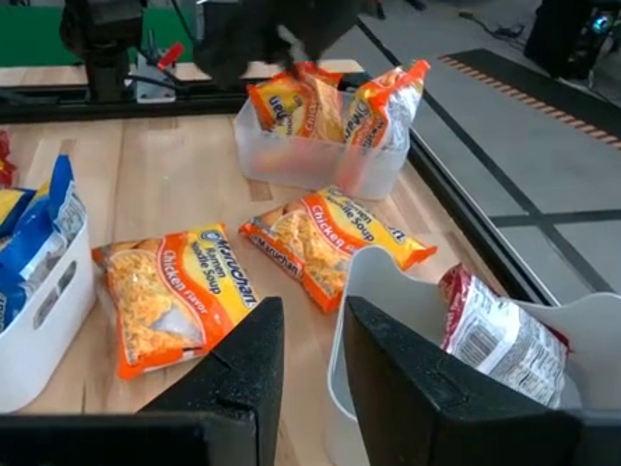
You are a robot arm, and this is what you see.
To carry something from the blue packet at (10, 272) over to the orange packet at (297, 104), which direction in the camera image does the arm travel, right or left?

right

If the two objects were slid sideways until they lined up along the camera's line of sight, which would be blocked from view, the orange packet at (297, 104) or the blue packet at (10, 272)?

the orange packet

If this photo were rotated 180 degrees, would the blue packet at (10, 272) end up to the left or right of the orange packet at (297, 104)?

right

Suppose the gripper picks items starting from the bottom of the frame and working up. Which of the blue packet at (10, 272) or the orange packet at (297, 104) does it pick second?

the orange packet

